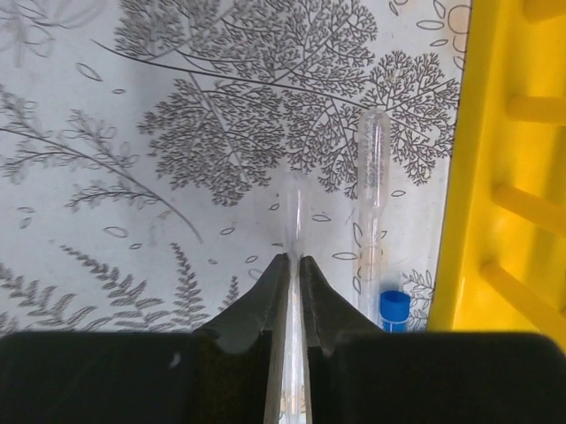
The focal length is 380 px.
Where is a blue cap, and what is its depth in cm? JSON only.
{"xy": [393, 299], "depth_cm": 16.2}
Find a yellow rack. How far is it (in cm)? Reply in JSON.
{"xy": [565, 115], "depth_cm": 11.0}
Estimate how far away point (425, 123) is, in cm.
14.8
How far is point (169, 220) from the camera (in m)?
0.151
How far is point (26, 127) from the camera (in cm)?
13.6
